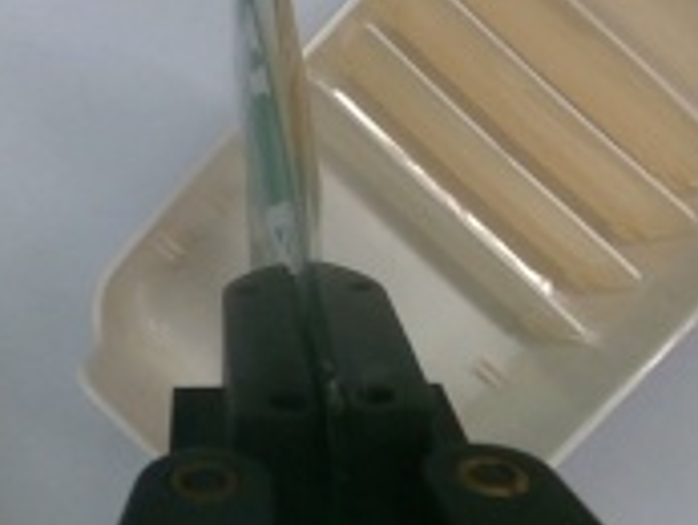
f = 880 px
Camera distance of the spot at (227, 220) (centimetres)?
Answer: 34.5 centimetres
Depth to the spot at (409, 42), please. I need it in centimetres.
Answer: 32.4 centimetres
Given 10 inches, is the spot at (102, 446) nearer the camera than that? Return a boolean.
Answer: False
